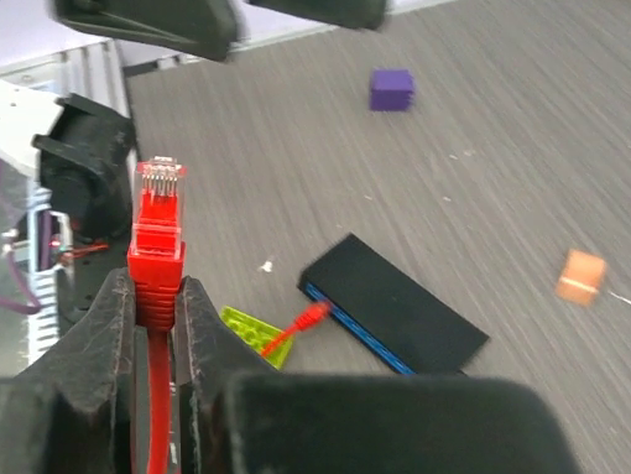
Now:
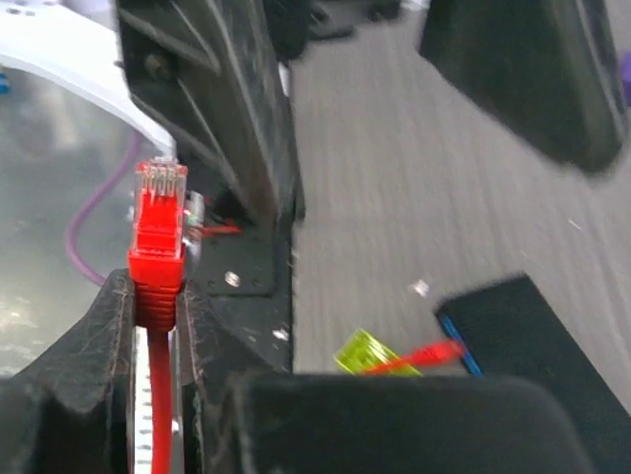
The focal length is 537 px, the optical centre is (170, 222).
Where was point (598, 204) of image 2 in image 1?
[380, 181]
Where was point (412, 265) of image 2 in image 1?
[257, 250]
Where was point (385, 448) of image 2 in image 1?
on the gripper
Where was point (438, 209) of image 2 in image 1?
[269, 203]
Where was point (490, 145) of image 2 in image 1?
[299, 149]
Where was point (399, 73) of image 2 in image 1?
[221, 104]
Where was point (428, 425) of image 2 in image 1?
on the gripper
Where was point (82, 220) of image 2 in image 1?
out of view
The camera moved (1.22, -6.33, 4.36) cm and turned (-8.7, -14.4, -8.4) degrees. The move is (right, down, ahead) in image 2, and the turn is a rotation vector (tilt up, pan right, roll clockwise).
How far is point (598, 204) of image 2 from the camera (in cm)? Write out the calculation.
Match in image 1: (380, 181)
Lens distortion: too large to triangulate
Depth ≈ 41.6 cm
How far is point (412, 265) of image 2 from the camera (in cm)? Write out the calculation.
Match in image 1: (257, 250)
Lens distortion: small
Without the rotation = (257, 250) rotated by (8.7, 14.4, 8.4) degrees = (405, 191)
Disparity in y = 191 - 265 = -74 px
Pixels from centre = 191 - 222 = -31 px
Depth = (focal length × move down - pixels from centre × move ahead) / disparity = (537 × (-6.33) - (-31) × 4.36) / (-74) = (-3399.21 - (-135.16)) / (-74) = -3264.05 / (-74) = 44.1 cm
